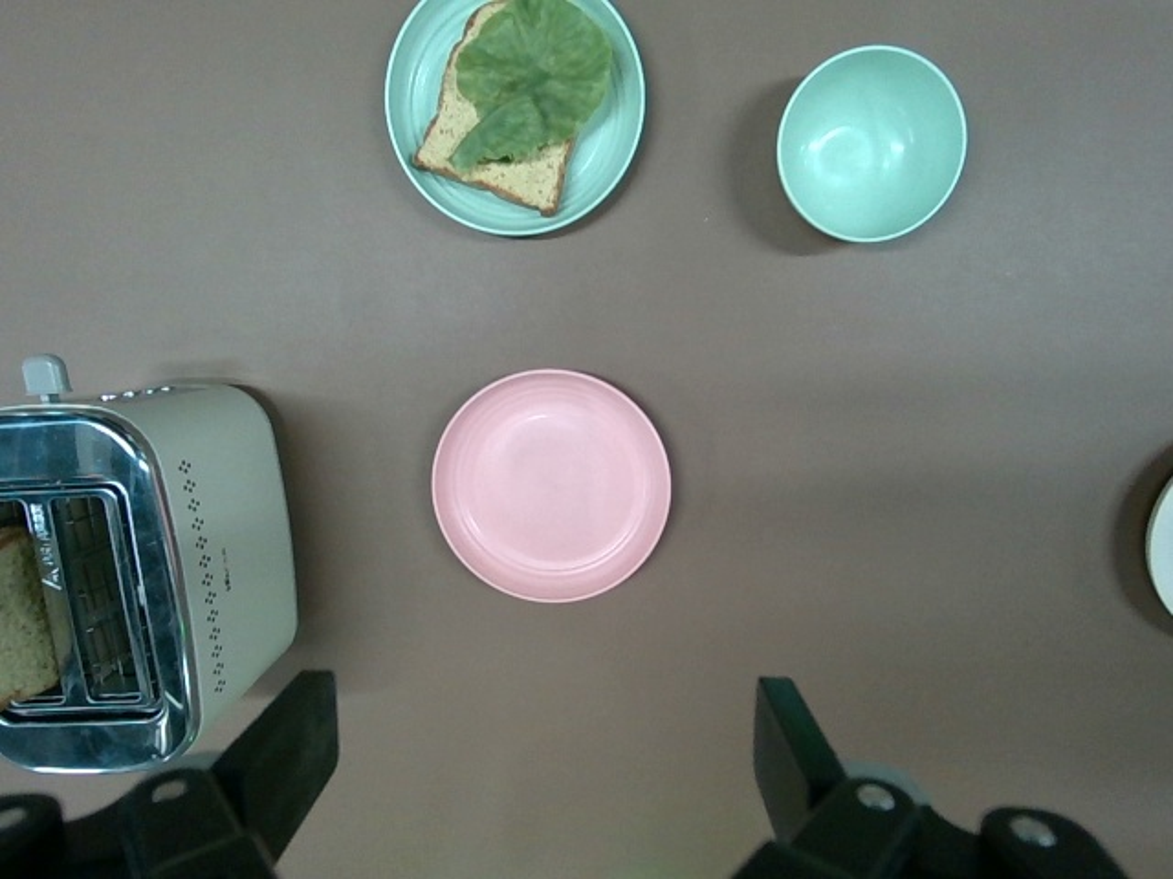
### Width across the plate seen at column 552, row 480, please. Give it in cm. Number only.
19.8

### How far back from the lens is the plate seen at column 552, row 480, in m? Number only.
0.608

